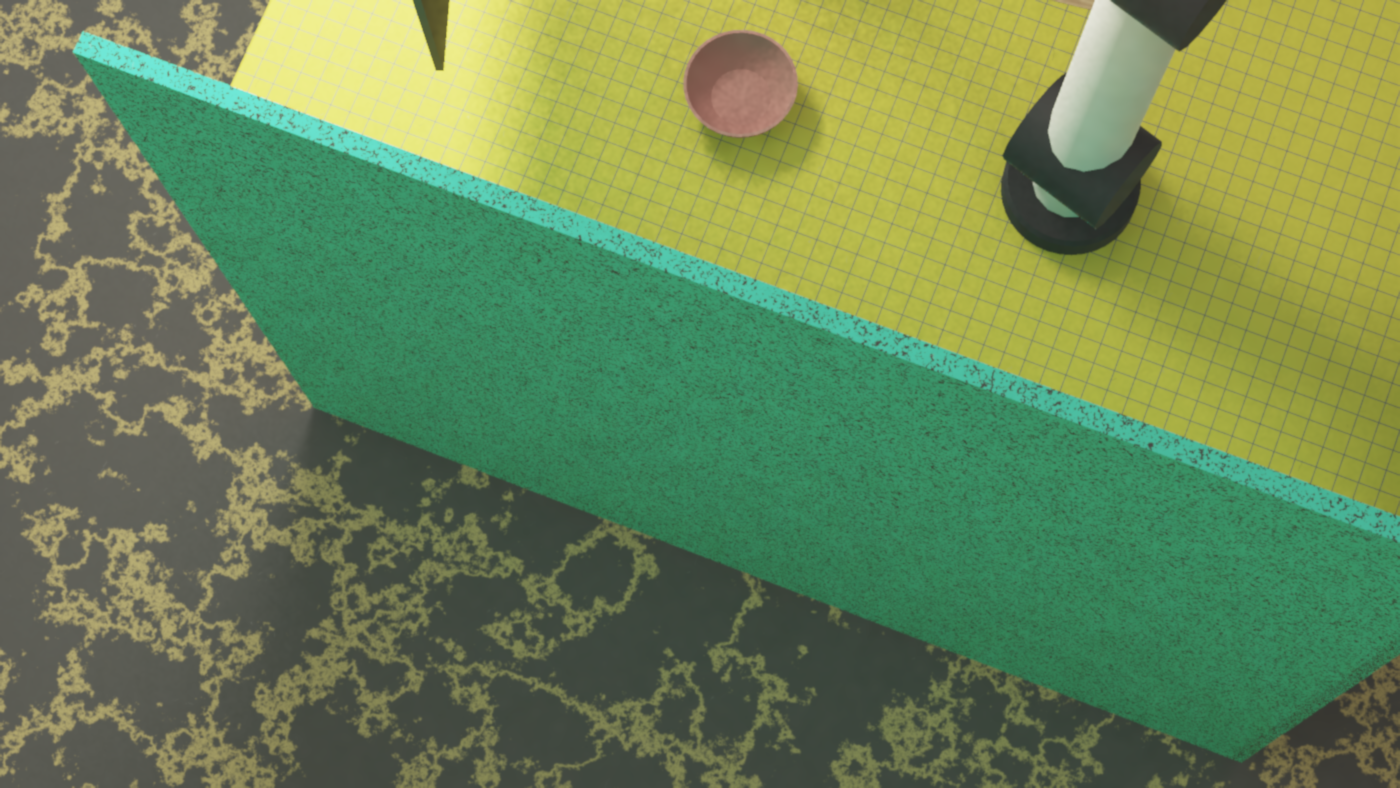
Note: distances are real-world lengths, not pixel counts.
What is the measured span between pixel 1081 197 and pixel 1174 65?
10.03 inches

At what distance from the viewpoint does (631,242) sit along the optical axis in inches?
83.64

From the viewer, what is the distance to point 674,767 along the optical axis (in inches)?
125.78

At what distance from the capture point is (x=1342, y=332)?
2.459m

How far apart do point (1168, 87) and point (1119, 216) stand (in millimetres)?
159

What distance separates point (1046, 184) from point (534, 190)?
1.633 feet

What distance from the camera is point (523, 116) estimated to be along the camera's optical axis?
2.537 meters

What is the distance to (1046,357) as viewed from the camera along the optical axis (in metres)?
2.461

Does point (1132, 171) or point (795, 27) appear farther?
point (795, 27)

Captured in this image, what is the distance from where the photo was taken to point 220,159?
232.8cm

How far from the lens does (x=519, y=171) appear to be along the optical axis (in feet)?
8.277

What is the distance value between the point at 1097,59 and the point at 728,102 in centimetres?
47.4

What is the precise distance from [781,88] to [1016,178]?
246 mm

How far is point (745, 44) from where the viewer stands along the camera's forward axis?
252.4 cm

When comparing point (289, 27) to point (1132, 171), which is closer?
point (1132, 171)

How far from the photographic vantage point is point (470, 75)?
8.366ft

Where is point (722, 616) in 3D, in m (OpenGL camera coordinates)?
(0.028, -0.278, -3.241)

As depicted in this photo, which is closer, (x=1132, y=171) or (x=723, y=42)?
(x=1132, y=171)

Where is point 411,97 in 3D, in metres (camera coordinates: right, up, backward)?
(-0.283, 0.291, -2.546)

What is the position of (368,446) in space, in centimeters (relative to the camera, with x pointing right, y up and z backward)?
(-42.3, -6.7, -331.0)

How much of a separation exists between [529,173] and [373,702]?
0.954m
